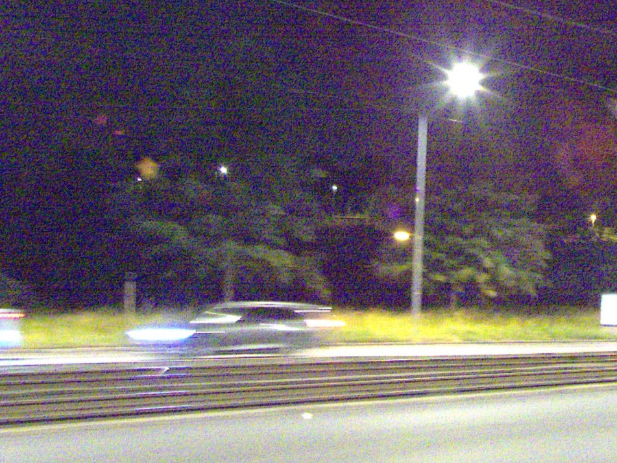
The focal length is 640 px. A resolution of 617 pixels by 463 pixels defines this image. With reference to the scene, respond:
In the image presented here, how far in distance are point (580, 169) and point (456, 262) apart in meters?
16.7

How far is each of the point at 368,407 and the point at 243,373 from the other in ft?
15.6

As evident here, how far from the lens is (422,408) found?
299 inches

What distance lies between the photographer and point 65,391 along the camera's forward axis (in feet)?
29.1

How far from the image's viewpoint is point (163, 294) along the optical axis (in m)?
47.5

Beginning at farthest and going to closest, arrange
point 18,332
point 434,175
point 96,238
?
point 96,238 > point 434,175 > point 18,332

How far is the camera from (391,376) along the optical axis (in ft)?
36.5

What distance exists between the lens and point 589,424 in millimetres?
6843

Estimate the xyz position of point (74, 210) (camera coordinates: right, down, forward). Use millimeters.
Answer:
(-14658, -1182, 42225)

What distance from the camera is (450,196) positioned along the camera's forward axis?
133 ft

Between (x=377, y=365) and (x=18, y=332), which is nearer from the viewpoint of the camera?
(x=377, y=365)

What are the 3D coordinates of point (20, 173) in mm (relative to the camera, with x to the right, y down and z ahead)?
(-17997, -3374, 42647)

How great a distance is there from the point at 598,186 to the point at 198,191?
31311 millimetres

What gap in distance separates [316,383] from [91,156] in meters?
43.6

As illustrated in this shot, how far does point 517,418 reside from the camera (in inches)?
283

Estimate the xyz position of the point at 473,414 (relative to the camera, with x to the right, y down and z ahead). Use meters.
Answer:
(1.93, 2.05, 7.17)

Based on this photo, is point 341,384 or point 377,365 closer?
point 341,384

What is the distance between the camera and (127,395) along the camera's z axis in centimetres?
918

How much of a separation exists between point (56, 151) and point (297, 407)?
39.6 metres

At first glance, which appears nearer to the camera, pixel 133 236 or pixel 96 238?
pixel 96 238

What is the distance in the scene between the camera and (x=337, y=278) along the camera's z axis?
3110 inches

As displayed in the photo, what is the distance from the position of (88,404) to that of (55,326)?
1782cm

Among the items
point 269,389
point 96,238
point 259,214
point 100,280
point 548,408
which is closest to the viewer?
point 548,408
